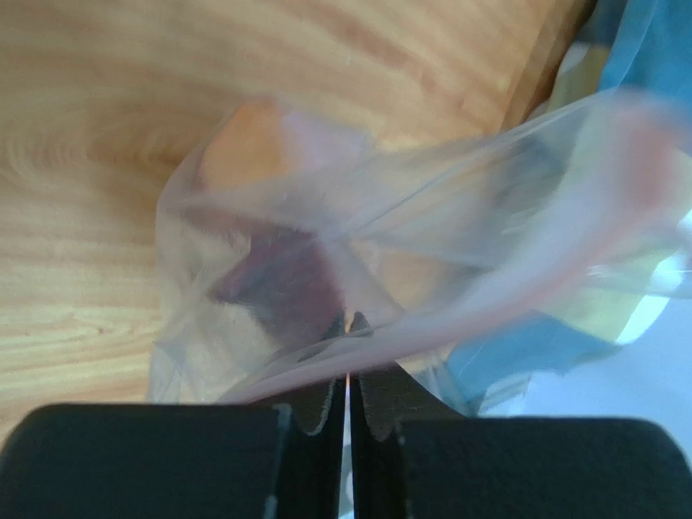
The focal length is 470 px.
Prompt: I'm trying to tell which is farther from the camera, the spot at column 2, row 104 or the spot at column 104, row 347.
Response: spot at column 104, row 347

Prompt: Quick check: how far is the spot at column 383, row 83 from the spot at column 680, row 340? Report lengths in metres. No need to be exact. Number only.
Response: 0.57

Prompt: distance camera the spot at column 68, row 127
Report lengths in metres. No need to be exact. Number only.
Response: 0.19

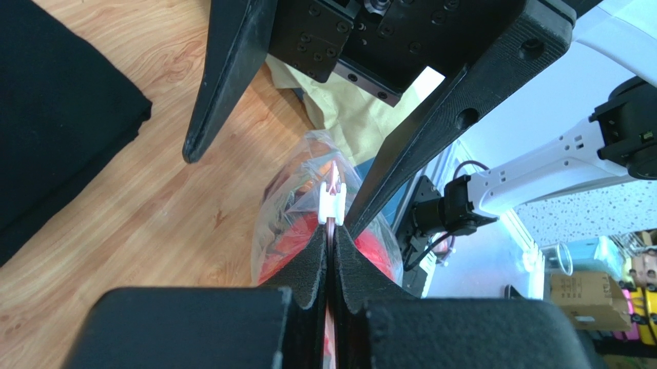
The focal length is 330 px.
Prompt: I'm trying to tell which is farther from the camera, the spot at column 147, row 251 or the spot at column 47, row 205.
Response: spot at column 147, row 251

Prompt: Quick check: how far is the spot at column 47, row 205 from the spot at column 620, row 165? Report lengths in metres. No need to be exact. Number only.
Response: 0.55

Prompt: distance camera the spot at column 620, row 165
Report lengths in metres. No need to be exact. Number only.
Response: 0.34

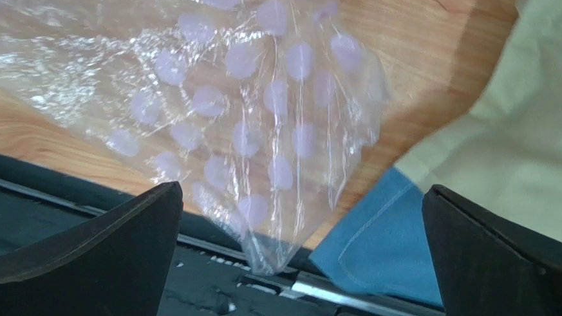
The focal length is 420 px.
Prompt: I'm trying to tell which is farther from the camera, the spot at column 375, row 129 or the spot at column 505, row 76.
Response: spot at column 375, row 129

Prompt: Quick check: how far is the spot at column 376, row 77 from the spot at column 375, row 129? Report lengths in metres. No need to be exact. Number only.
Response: 0.05

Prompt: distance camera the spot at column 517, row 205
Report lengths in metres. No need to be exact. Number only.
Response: 0.25

